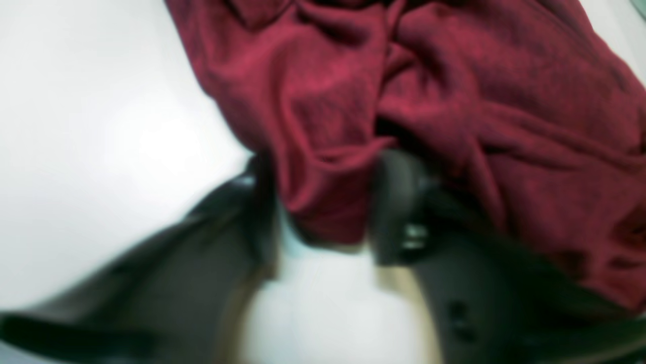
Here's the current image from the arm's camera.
Estimate depth: the point at (19, 74). Roughly is fine.
~11 cm.
Give me the range from the camera to the point at (29, 24). Roughly is fine.
~11 cm.
